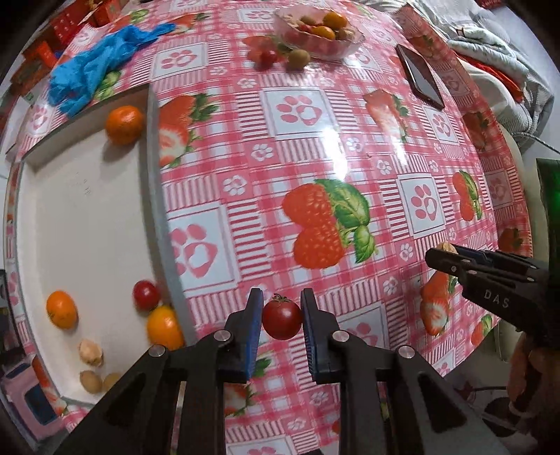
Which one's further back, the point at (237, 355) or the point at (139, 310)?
point at (139, 310)
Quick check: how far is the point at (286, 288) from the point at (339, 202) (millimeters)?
91
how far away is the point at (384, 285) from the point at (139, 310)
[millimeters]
228
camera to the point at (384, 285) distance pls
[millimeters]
193
